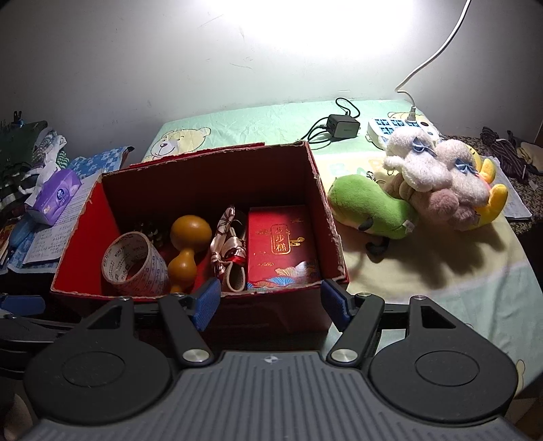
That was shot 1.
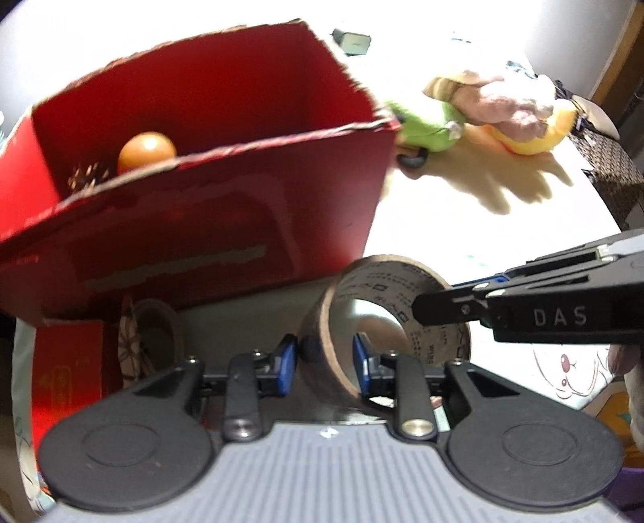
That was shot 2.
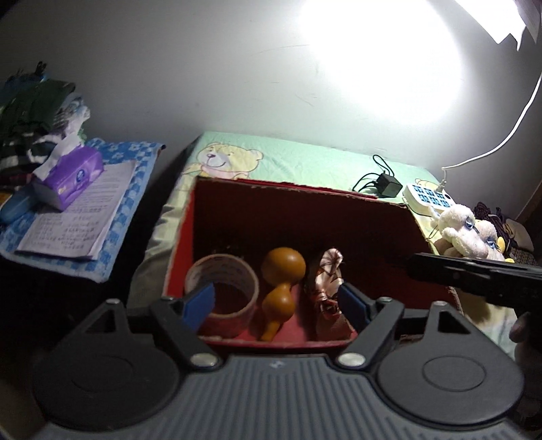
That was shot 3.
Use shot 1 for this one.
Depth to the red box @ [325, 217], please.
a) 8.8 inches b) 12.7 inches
a
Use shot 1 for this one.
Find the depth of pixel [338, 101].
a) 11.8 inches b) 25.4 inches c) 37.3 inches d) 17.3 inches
b
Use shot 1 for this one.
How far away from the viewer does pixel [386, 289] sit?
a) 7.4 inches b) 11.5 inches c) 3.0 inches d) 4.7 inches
b
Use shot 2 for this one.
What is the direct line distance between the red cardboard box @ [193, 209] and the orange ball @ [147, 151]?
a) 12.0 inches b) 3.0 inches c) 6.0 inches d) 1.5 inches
c
